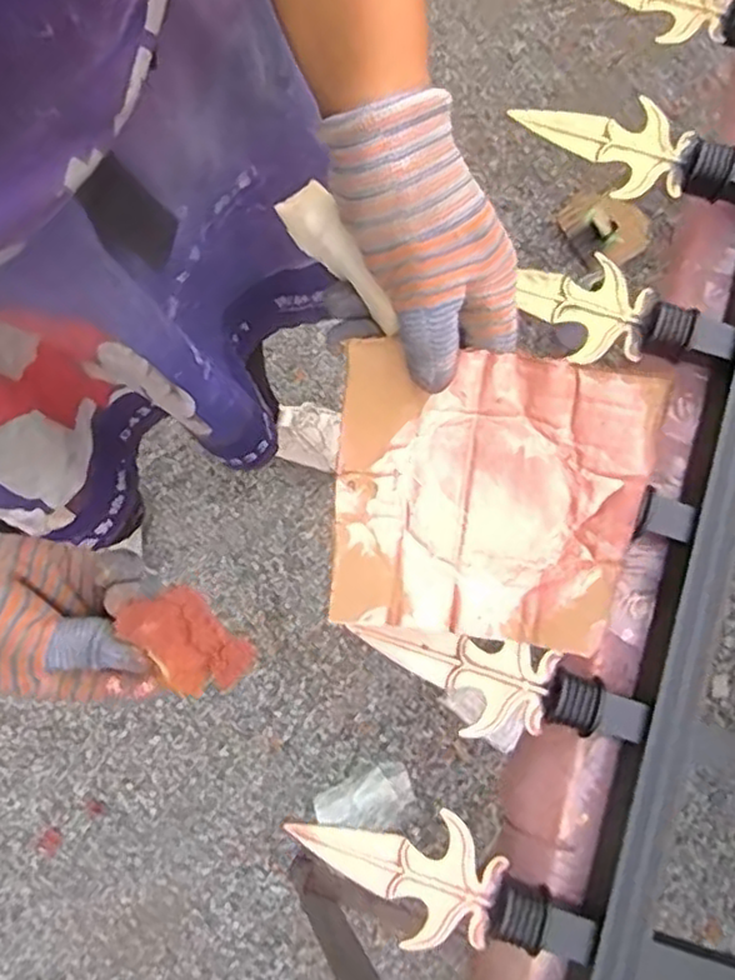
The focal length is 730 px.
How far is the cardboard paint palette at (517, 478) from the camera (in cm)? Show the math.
Opposite edges: (337, 467), (639, 509)
Actual size ≈ 15.7 cm
Apparent size = √((639 - 337)² + (509 - 467)²) = 305 px
Distance from the camera = focal length × actual size / apparent size = 730 × 15.7 / 305 = 37.6 cm
